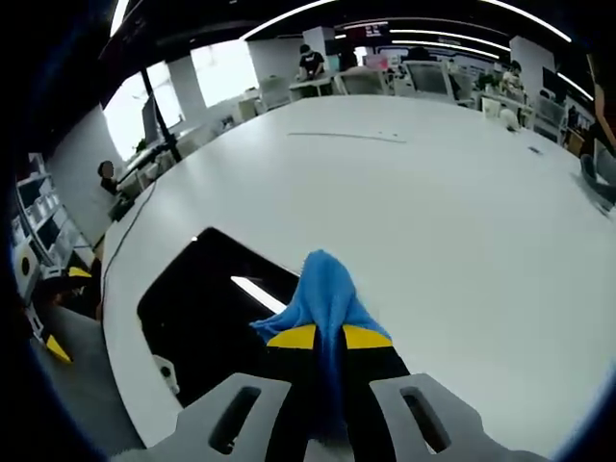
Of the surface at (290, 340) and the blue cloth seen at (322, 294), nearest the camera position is the surface at (290, 340).
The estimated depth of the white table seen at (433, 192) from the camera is 21 centimetres.
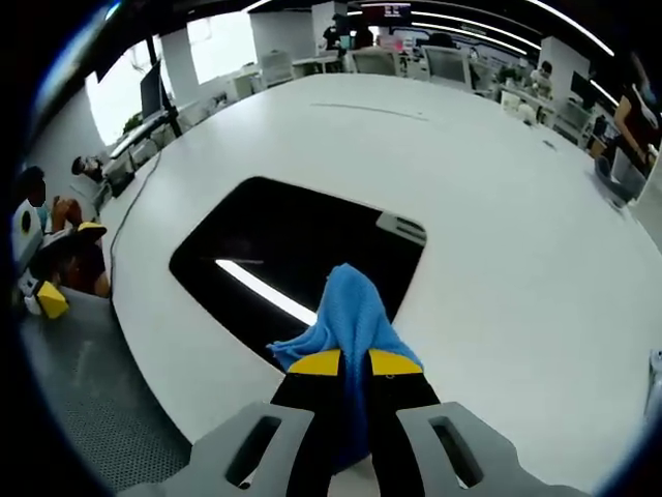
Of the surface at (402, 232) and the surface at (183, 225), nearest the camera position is the surface at (402, 232).
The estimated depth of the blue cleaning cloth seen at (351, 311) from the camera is 12 centimetres.
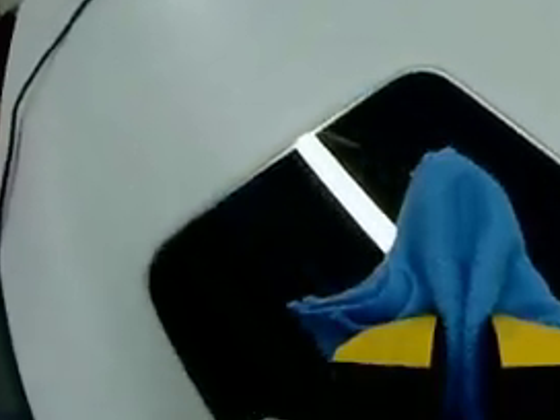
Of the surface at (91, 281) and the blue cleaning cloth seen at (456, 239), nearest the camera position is the blue cleaning cloth seen at (456, 239).
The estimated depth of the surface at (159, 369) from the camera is 16 centimetres.
